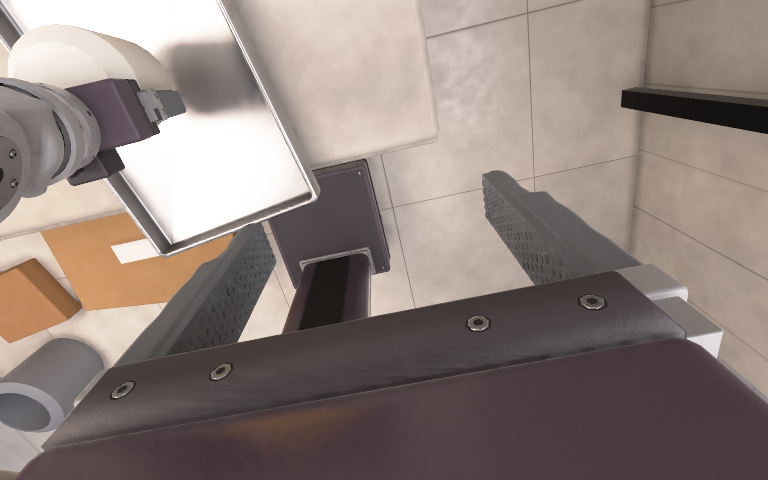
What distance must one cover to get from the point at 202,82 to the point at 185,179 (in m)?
0.137

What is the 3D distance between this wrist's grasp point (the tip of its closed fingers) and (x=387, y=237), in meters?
1.446

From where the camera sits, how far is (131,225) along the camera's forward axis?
138.5cm

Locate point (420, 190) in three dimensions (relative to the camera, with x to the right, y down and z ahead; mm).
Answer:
(153, -208, 1539)

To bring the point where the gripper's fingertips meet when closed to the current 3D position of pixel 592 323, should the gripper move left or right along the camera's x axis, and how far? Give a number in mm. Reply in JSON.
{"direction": "right", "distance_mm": 40}

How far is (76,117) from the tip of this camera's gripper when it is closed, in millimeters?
236

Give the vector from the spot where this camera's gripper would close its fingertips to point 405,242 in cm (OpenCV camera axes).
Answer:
(10.1, 2.1, 145.9)

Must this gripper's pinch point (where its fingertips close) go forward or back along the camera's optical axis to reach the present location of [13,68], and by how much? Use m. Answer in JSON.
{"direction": "forward", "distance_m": 0.111}

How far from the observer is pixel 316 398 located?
0.061 m

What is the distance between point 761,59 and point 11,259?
2.779m

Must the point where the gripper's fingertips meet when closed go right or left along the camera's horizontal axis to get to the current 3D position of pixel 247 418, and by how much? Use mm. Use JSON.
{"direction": "left", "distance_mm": 17}

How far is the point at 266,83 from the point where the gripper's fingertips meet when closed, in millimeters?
359

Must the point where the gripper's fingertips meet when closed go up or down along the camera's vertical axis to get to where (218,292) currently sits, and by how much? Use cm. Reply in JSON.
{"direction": "down", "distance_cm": 2.9}

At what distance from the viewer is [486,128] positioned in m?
1.435

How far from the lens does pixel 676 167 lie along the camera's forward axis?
1.301m

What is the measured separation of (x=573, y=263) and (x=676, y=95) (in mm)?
1381

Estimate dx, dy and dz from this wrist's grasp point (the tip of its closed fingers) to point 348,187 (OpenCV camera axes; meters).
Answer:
(-0.119, -0.173, 1.090)

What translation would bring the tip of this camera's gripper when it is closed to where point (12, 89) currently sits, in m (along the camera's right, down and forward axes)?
(-0.219, -0.080, 0.035)

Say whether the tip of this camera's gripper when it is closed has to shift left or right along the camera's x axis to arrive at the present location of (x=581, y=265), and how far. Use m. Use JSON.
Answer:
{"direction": "right", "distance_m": 0.056}

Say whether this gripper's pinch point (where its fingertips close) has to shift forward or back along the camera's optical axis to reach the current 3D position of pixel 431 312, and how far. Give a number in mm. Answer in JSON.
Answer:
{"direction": "back", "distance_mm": 112}
